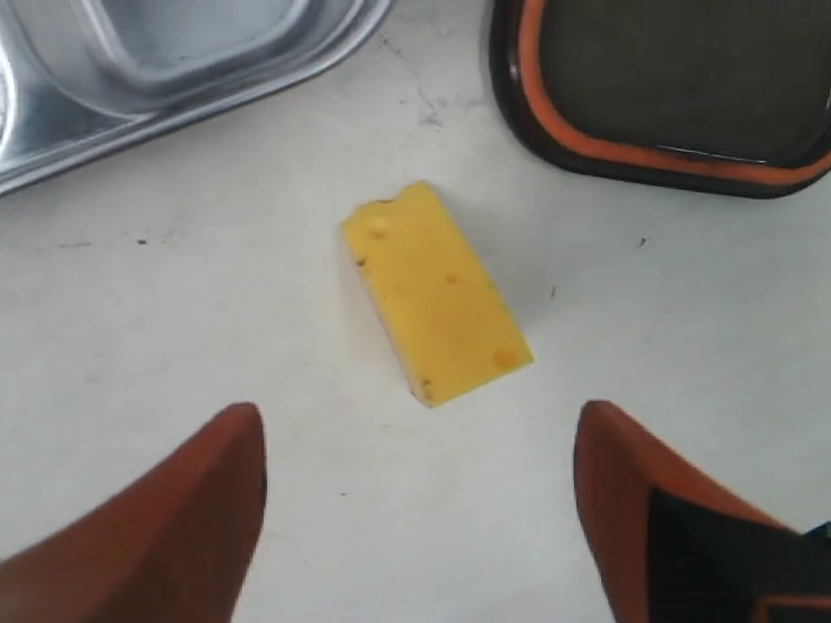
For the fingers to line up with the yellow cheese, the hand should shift 0.4in right.
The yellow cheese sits 7.2in from the camera.
